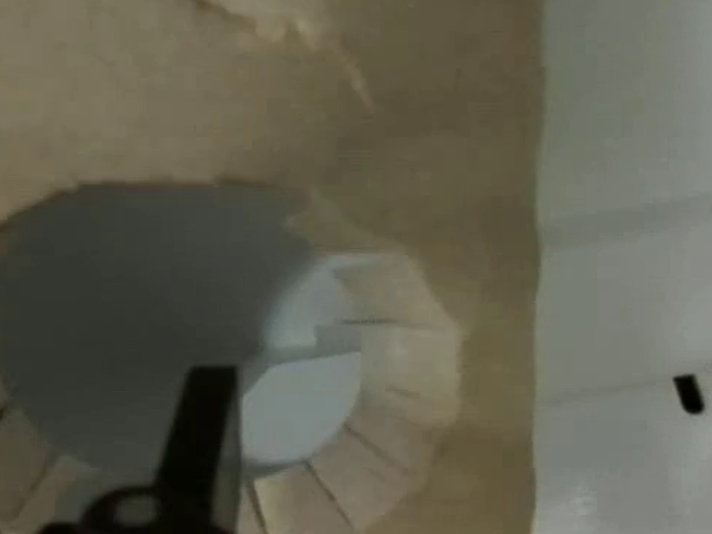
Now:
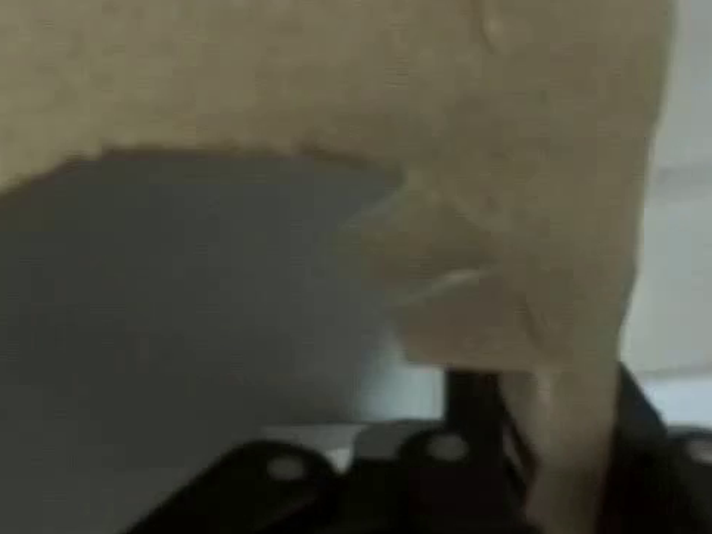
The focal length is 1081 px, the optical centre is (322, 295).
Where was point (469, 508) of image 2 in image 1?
on the gripper
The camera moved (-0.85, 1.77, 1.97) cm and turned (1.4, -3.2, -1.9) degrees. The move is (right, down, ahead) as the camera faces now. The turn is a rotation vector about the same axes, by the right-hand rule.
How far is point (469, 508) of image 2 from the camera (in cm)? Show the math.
Same point in image 1: it moves with the camera, so can't triangulate
Depth by eye ≈ 10.9 cm
